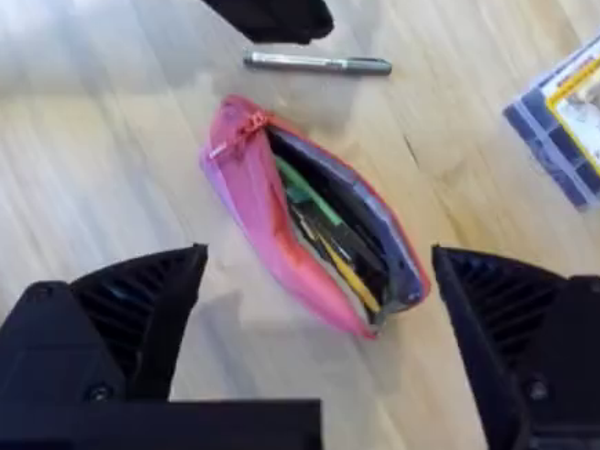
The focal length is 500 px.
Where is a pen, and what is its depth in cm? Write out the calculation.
Location: (258, 60)
Endpoints: (244, 59), (390, 67)
Size in the image = sqrt((390 - 244)^2 + (67 - 59)^2) = 146 px
Actual size ≈ 14.0 cm
Distance = focal length * actual size / size in the image = 500 * 14.0 / 146 = 47.9 cm
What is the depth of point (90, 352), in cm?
12.0
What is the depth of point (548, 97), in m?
0.483
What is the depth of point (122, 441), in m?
0.094
